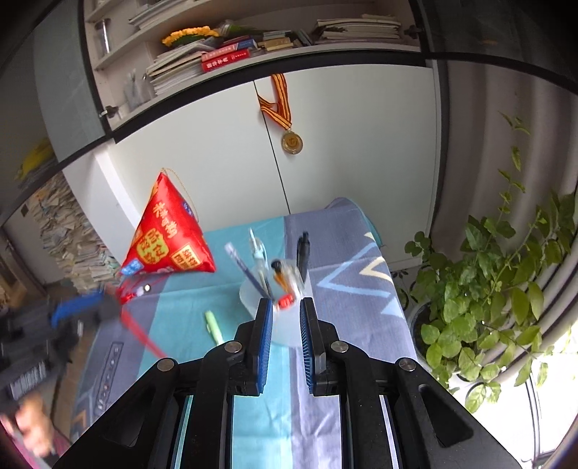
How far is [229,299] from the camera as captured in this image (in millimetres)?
340

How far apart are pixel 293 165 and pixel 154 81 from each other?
0.521 m

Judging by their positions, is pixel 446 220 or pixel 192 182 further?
pixel 446 220

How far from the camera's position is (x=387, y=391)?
0.198 feet

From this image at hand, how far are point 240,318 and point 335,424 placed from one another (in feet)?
0.648

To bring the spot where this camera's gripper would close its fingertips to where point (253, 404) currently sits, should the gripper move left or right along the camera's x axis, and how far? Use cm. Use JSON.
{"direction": "left", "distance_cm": 4.0}

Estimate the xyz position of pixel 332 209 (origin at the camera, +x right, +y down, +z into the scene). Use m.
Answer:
(0.096, -0.078, 0.463)

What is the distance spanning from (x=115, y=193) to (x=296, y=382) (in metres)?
0.756

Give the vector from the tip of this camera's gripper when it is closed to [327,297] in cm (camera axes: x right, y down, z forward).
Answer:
(5.6, 3.6, 17.6)

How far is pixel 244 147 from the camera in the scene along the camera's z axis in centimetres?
56.4

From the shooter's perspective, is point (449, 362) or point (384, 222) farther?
point (384, 222)

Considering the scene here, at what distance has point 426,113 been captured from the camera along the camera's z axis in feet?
1.556

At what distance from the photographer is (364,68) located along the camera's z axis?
41.4cm

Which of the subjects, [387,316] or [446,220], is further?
[446,220]

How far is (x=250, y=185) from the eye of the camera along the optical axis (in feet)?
2.106

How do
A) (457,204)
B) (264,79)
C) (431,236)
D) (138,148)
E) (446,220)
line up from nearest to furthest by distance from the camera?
(264,79) < (138,148) < (457,204) < (446,220) < (431,236)

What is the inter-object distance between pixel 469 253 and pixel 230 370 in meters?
0.494

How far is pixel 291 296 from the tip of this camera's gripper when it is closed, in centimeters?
6.6

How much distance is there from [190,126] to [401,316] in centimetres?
65.0

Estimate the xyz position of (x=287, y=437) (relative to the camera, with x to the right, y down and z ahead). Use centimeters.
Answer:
(0.0, 20.3, 17.2)

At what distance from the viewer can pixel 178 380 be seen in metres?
0.059

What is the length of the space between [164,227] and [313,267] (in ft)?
0.863

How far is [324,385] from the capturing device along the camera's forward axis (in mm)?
65

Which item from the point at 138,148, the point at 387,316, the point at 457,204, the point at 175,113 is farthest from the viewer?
the point at 457,204

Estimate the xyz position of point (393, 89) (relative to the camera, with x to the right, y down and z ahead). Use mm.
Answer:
(292, -428, 444)

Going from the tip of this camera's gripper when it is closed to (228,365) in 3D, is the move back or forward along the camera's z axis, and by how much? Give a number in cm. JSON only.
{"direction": "back", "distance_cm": 6.2}

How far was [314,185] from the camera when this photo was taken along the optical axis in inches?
25.57
